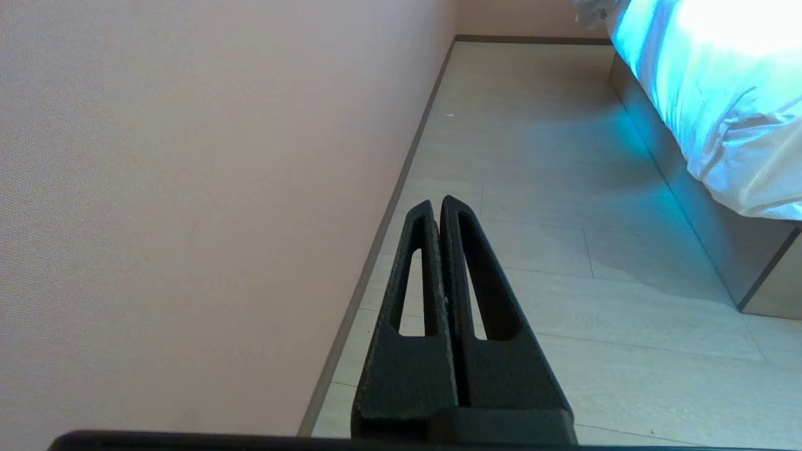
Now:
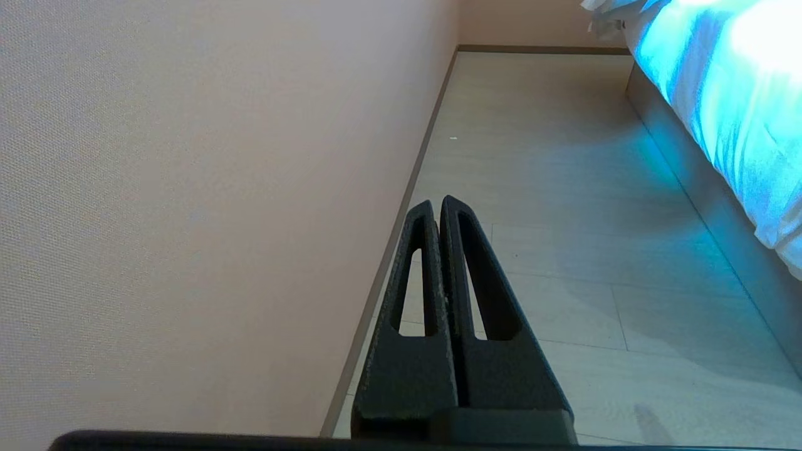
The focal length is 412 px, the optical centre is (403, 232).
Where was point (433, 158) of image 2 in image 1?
[432, 132]
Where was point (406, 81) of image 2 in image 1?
[408, 58]
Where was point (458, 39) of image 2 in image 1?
[456, 30]
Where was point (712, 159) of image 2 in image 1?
[664, 118]
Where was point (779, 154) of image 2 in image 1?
[703, 102]
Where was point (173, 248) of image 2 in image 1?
[259, 128]
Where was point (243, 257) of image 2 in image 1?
[294, 155]
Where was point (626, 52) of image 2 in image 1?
[609, 41]
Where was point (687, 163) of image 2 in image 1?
[656, 134]
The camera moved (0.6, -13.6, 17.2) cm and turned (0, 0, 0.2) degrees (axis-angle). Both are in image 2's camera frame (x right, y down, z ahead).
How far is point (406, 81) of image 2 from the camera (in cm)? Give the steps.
Match in image 1: (408, 58)
Lens distortion: small
Without the rotation = (408, 58) rotated by (0, 0, -0.2) degrees = (407, 58)
Disparity in y = 58 - 81 = -23 px
Pixels from centre = 58 - 232 = -174 px
Depth = (focal length × move down - pixels from centre × move ahead) / disparity = (412 × (-13.6) - (-174) × 17.2) / (-23) = (-5603.2 - (-2992.8)) / (-23) = -2610.4 / (-23) = 113.5 cm
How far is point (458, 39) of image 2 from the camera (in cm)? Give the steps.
Match in image 1: (456, 30)
Lens distortion: small
Without the rotation = (456, 30) rotated by (0, 0, -0.2) degrees = (455, 30)
Disparity in y = 30 - 39 = -9 px, too small to triangulate
Depth ≈ 245.9 cm
